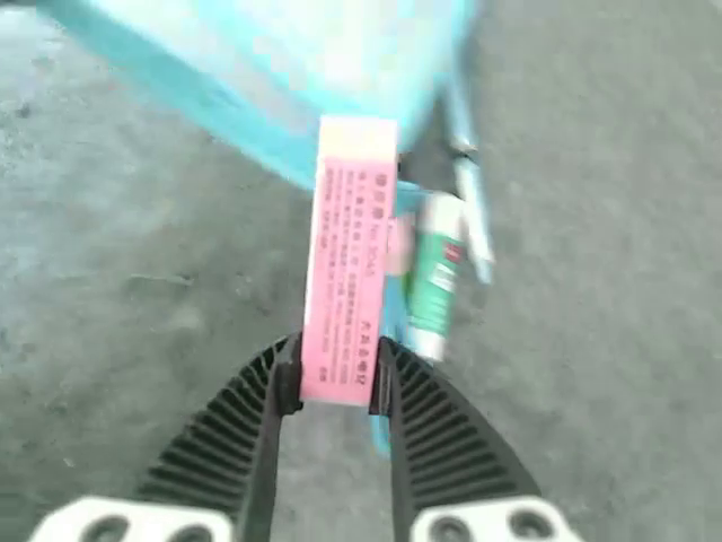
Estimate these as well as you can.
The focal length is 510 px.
Operator: Does the gap between the lens and the green-and-white glue stick seen at 434,277 exceed 61 cm? Format: JSON
Robot: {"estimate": false}
Operator: Can you tell how much farther the camera is from the thin blue pen seen at 468,192 than from the pink rectangular eraser seen at 351,260? Report lengths in centimetres. Format: JSON
Robot: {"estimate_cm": 14.8}
Operator: What's the range from the camera to the surface at 616,73? Report lengths in centimetres. Format: JSON
Robot: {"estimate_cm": 30.9}
Operator: When you look at this photo, can you tell me which of the two, the surface at 446,140 or the surface at 67,438, is positioned farther away from the camera that took it? Format: JSON
Robot: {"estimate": "surface at 446,140"}
Operator: I want to know how far the surface at 602,92 is from the camera. Report lengths in centimetres. Format: JSON
Robot: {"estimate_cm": 30.4}
Operator: From the thin blue pen seen at 468,192, how far is the pink rectangular eraser seen at 351,260? Report lengths in centimetres. Format: JSON
Robot: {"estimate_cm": 16.3}
